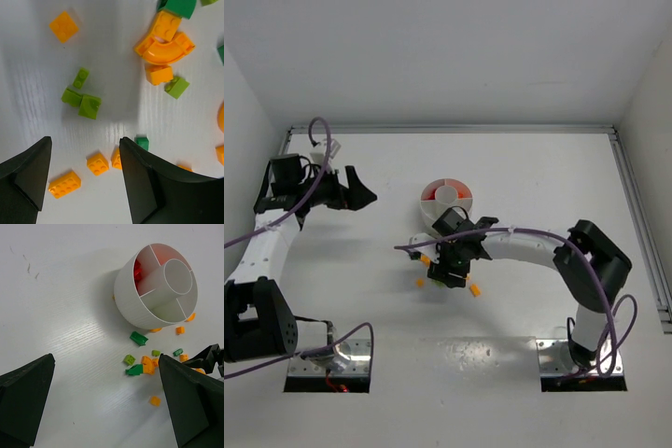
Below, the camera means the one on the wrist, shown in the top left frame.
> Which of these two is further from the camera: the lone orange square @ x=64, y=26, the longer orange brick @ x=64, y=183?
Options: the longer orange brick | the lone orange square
the longer orange brick
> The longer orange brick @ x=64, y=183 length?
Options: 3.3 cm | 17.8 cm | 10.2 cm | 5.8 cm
3.3 cm
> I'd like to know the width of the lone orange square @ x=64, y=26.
1.6 cm
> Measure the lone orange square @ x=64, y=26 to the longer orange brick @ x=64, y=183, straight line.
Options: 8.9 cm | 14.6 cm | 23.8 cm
14.6 cm
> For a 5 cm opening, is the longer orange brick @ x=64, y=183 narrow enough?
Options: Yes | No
Yes
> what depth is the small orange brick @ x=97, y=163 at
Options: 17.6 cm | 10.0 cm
17.6 cm
